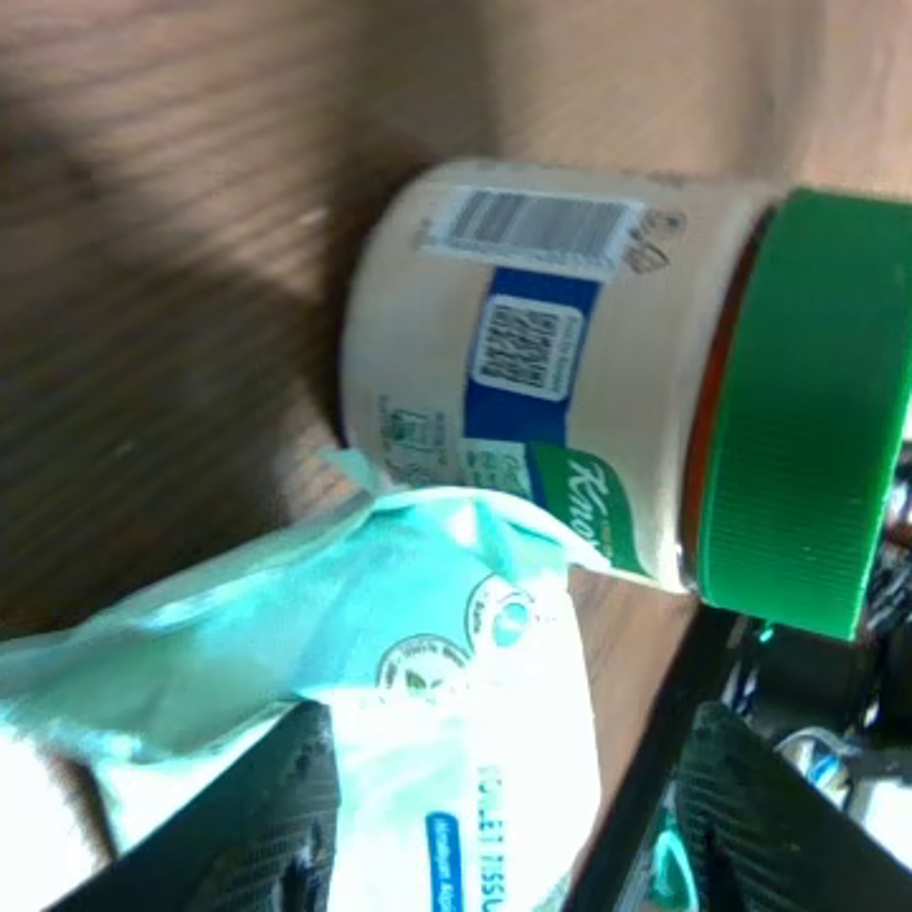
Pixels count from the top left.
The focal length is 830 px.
Prompt: If this photo were printed and then turned round through a half circle, which side would the jar be on, right or left?
Response: left

Prompt: Which side of the image centre has room free of the jar, right or left?
Response: left

